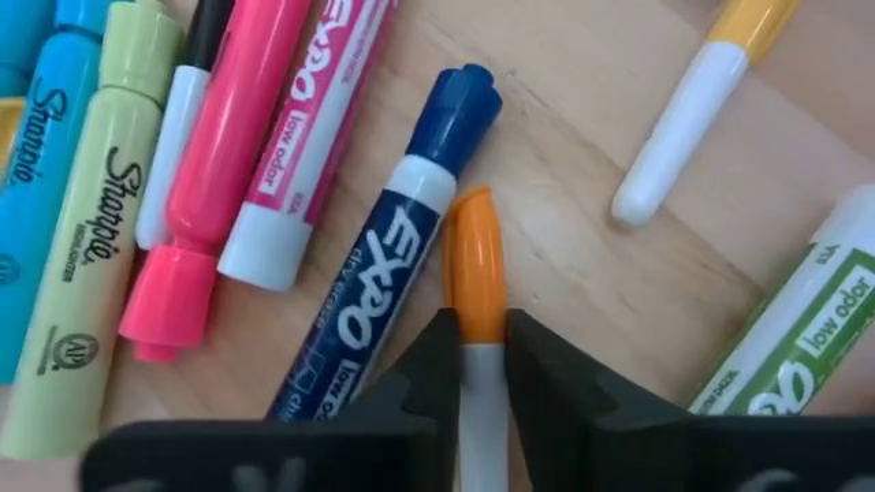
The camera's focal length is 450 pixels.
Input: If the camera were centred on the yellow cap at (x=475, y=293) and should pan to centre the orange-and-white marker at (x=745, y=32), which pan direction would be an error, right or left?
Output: left
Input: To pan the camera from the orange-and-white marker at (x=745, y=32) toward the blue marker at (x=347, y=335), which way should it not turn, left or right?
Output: right
